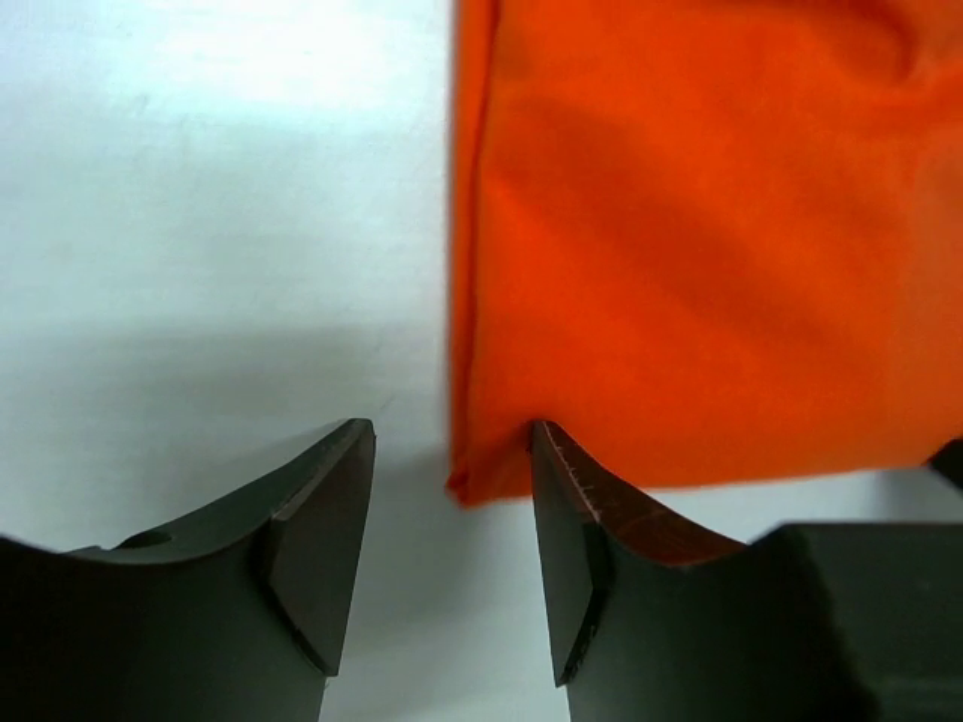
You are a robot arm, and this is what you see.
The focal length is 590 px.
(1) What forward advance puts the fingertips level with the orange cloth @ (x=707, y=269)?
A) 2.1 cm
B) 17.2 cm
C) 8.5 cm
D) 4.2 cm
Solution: D) 4.2 cm
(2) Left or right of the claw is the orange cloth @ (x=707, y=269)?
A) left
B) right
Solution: B) right
